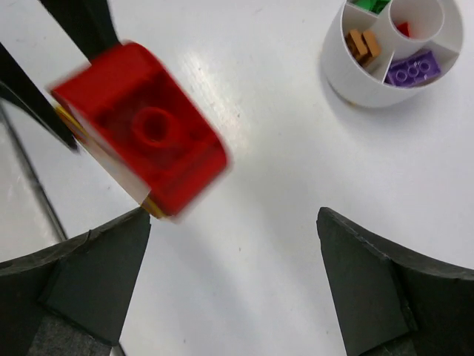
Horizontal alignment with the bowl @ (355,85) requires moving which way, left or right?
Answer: right
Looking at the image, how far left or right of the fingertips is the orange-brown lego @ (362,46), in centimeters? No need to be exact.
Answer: 14 cm to the right
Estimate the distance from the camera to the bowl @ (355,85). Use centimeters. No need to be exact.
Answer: 36 cm
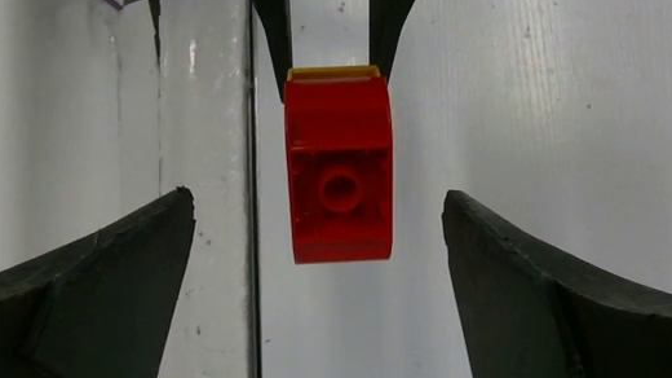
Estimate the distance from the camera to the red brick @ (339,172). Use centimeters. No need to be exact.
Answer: 15 cm
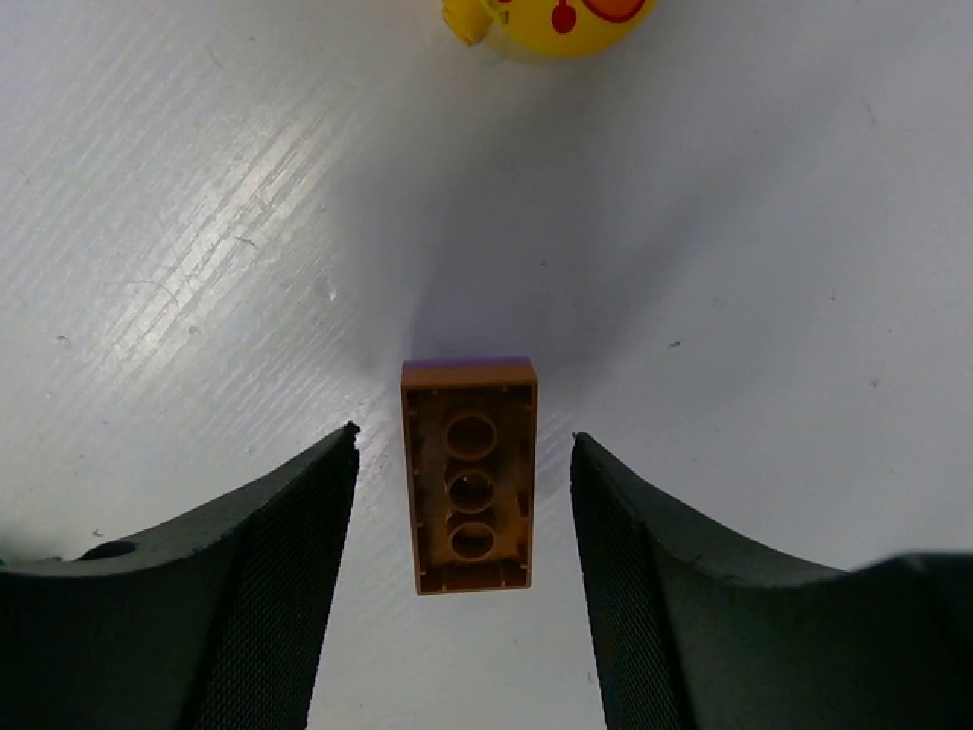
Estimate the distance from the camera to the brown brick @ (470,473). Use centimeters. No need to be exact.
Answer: 15 cm
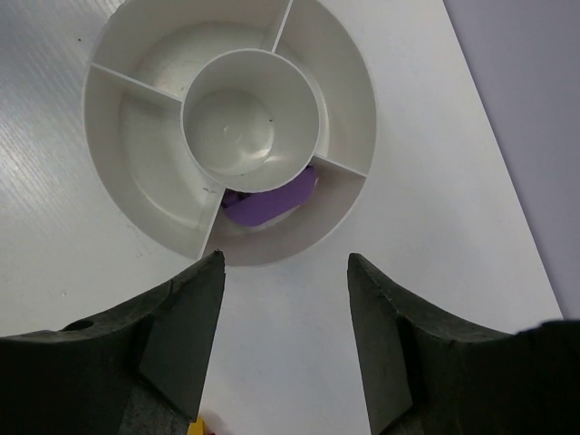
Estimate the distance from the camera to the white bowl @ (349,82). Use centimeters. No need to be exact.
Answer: 21 cm
